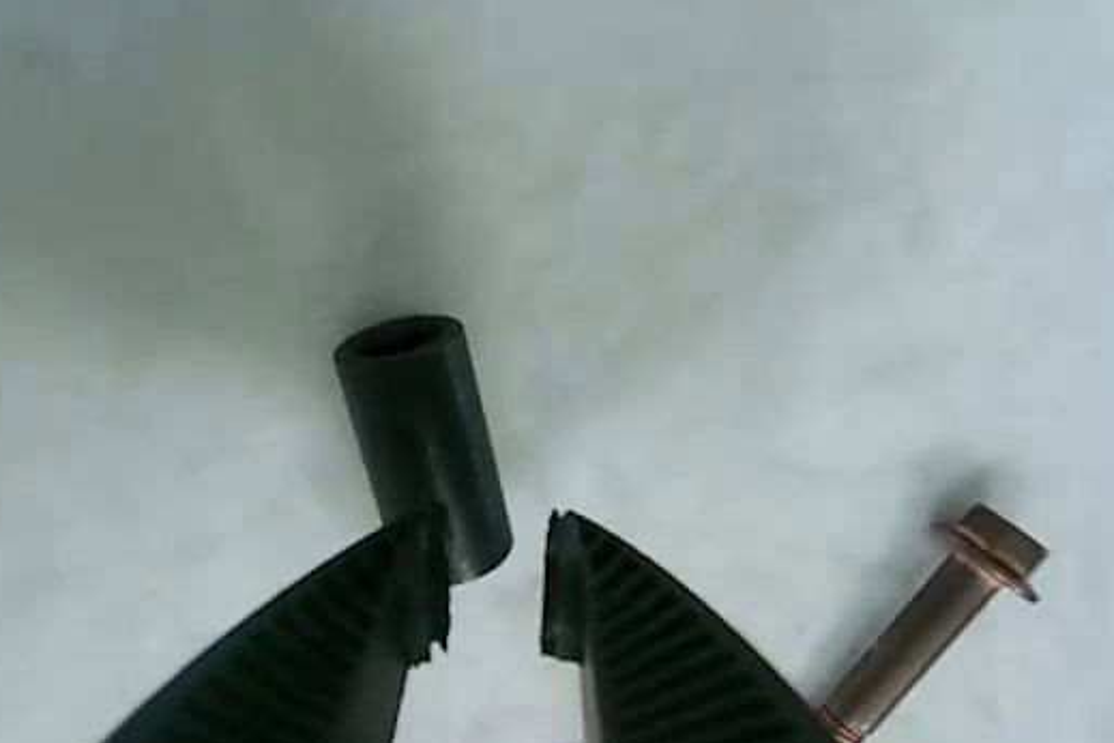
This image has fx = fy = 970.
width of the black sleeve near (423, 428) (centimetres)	1.8
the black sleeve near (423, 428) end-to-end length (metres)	0.038
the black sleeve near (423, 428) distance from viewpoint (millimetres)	130
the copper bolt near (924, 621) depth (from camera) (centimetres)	18.3
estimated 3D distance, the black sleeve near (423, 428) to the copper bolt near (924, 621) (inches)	4.4
